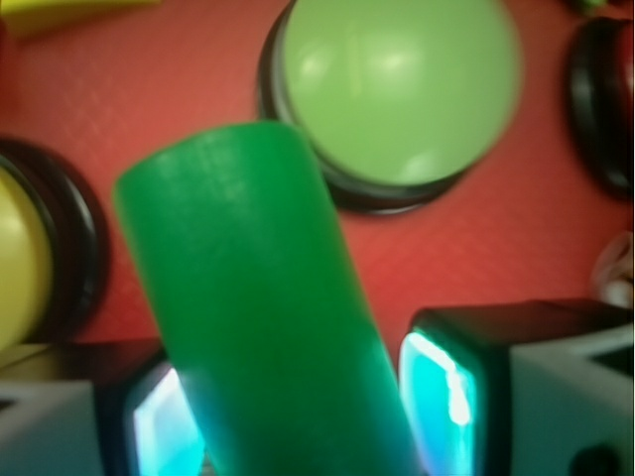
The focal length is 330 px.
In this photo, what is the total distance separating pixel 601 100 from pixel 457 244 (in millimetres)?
79

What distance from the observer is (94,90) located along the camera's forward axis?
120 millimetres

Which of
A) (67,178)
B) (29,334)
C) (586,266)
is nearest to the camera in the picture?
(29,334)

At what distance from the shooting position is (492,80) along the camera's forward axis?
0.324 feet

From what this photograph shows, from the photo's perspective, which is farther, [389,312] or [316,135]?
[389,312]

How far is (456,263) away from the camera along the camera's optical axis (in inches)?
5.35

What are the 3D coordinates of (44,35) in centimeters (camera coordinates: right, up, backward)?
(-10.2, 8.2, -11.5)

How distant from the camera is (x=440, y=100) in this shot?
98mm

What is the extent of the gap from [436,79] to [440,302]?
0.09m

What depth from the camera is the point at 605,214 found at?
139 mm

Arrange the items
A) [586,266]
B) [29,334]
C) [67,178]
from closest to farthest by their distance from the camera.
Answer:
1. [29,334]
2. [67,178]
3. [586,266]

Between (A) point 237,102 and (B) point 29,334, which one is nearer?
(B) point 29,334

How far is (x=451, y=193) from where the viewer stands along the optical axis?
0.437ft

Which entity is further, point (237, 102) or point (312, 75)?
point (237, 102)

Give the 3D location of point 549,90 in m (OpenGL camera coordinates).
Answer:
(0.108, 0.066, -0.133)

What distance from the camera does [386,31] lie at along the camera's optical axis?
0.10 m

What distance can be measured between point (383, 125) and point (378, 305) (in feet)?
0.24

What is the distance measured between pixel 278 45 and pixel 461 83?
5.8cm

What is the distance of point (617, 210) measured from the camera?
0.14 meters

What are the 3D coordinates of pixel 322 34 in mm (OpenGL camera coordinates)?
(6, 62, -95)

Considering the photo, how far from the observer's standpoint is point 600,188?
0.452ft

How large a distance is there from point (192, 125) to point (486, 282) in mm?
137
